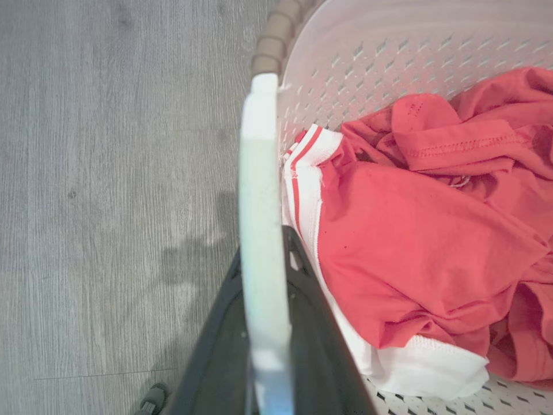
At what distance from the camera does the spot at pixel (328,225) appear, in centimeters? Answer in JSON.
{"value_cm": 16.0}
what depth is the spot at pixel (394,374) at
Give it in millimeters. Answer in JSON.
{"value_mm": 173}
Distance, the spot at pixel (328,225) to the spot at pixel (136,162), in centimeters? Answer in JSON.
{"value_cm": 31.1}
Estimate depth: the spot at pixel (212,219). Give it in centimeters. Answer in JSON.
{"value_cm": 37.8}
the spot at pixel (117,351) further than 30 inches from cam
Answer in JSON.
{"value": false}
